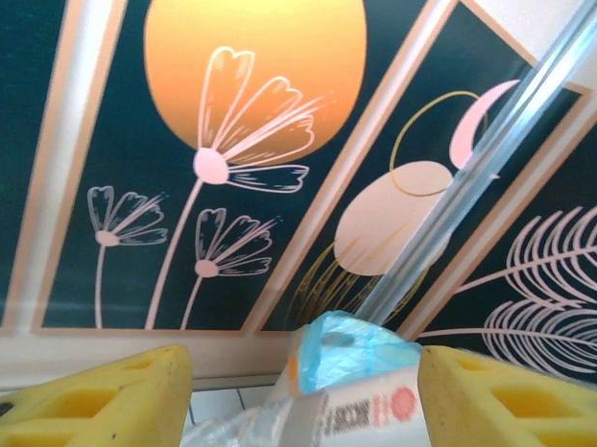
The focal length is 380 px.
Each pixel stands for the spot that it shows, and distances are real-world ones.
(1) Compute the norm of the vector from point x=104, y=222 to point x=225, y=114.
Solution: 199 millimeters
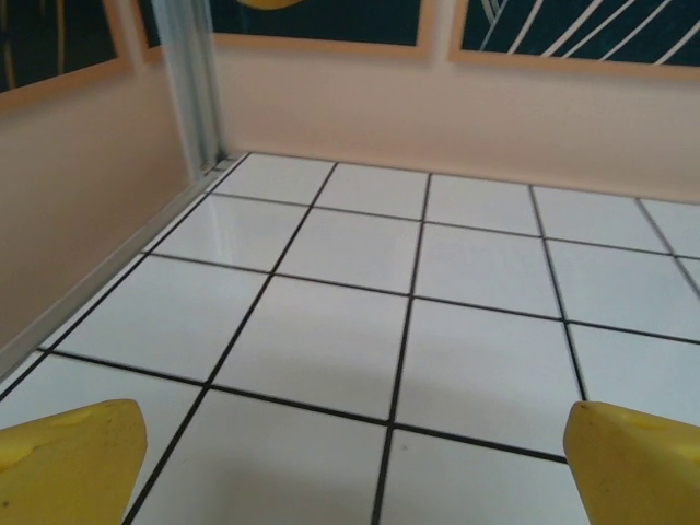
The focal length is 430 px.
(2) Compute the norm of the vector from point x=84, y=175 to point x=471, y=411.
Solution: 340 millimeters
